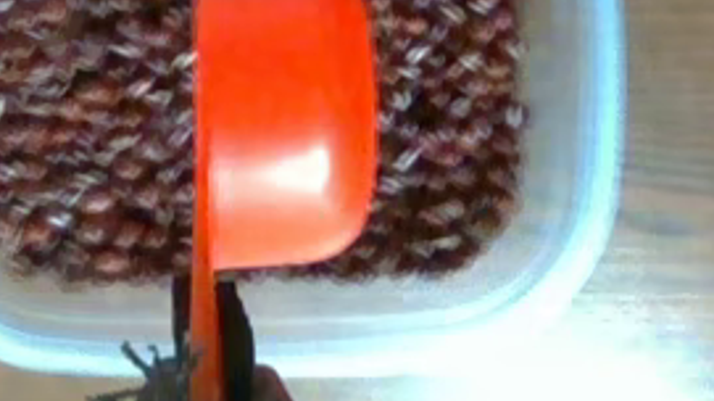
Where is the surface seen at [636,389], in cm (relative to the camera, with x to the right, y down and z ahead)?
(8.4, 5.7, 28.9)

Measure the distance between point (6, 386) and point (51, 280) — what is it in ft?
0.27

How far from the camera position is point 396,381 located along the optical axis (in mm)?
280

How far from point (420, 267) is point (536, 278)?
3.0cm

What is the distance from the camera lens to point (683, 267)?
0.924 ft

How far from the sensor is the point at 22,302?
19.7cm

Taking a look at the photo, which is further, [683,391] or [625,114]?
[683,391]

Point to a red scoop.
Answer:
(285, 120)

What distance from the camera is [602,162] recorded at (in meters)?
0.19

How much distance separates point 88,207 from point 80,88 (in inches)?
1.14

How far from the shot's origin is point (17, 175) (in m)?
0.20

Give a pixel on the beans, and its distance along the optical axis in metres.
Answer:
[64,120], 0.198 metres

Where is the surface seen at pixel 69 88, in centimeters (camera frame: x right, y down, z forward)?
(-6.9, -2.6, 19.7)

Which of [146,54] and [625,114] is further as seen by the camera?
[625,114]

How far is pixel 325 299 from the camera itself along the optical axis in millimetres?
211

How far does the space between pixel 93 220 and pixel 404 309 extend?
77 millimetres

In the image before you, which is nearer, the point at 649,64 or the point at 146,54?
the point at 146,54

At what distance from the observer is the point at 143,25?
19.7 cm

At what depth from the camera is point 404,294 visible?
0.21 metres
